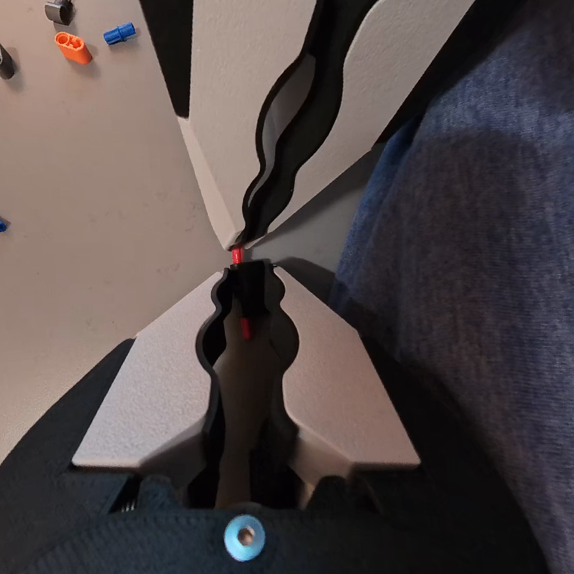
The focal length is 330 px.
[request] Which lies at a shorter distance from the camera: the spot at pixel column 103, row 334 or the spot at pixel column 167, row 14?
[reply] The spot at pixel column 167, row 14.
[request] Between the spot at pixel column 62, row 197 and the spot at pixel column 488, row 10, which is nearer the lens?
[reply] The spot at pixel column 488, row 10.
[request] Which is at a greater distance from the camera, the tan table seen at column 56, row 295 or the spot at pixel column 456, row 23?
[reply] The tan table seen at column 56, row 295.
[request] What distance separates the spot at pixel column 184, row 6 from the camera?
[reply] 0.07 m.
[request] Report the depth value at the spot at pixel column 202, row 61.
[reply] 0.08 m.
